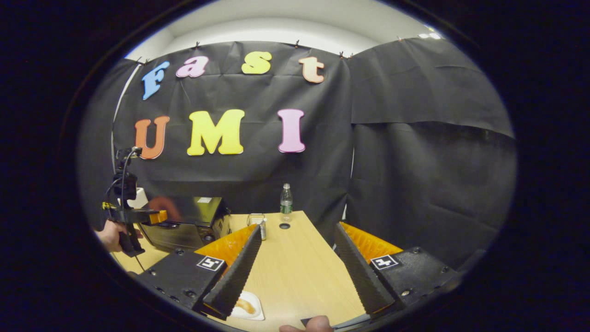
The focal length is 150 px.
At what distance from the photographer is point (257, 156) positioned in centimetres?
85.6

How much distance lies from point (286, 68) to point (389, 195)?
1166 mm

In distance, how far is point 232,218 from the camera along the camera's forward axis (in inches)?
27.56

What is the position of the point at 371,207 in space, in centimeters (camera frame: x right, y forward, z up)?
(49.5, 84.1, -28.2)

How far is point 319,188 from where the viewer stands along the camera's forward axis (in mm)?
1010

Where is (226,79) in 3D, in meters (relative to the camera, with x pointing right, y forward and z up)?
(-0.458, 0.709, 0.674)

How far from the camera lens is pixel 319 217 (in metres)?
1.05

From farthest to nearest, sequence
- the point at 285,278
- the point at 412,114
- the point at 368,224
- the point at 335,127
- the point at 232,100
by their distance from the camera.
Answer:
the point at 335,127 > the point at 368,224 > the point at 232,100 > the point at 412,114 > the point at 285,278

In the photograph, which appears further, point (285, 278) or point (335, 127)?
point (335, 127)

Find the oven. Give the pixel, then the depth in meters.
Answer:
(189, 223), 0.324 meters

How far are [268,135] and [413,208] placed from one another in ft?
3.12

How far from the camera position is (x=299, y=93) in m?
0.88

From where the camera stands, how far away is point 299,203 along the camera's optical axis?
38.76 inches

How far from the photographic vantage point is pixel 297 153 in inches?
36.65

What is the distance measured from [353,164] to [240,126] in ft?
2.71

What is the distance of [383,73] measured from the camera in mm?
634

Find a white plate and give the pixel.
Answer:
(255, 316)

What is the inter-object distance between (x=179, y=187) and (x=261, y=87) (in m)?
0.89

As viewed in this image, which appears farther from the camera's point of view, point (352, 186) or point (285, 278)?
point (352, 186)
